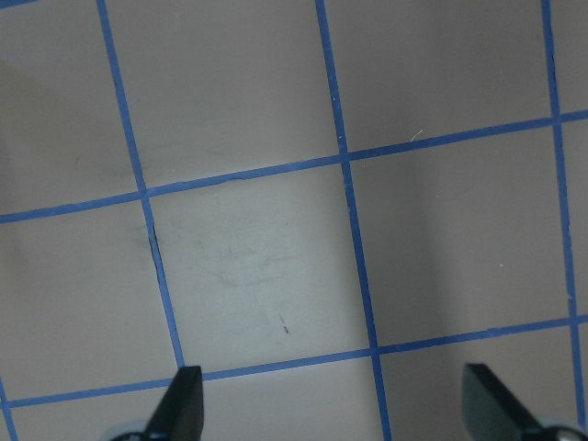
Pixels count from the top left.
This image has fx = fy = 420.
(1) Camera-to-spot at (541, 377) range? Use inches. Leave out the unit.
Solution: 20.6
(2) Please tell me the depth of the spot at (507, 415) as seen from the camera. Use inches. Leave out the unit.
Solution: 4.5
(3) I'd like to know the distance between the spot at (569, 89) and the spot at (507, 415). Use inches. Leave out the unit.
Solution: 19.0
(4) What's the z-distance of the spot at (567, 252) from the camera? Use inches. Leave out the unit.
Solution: 19.7
